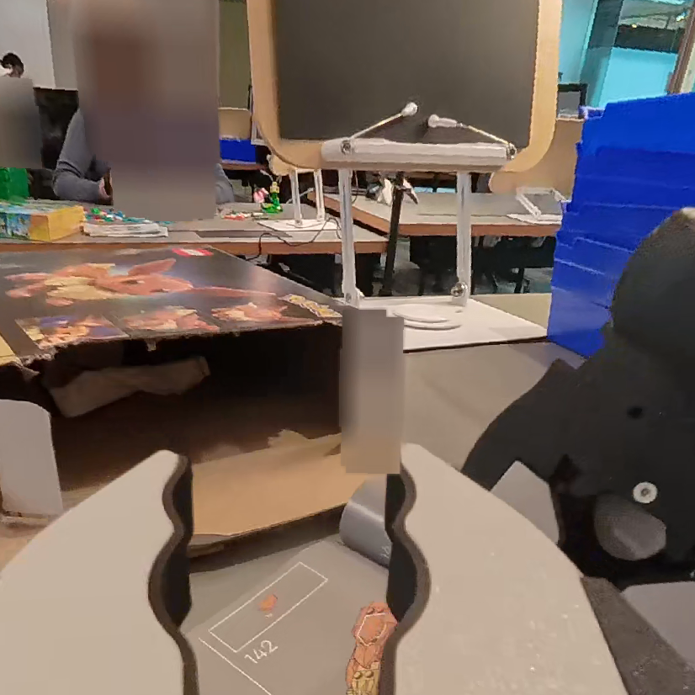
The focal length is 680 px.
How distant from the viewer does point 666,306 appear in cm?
12.7

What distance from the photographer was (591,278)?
2.169 ft

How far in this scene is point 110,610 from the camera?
0.261 ft

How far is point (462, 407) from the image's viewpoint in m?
0.527

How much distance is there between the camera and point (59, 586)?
8.3cm

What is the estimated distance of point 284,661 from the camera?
0.809 feet

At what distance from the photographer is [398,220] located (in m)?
1.990
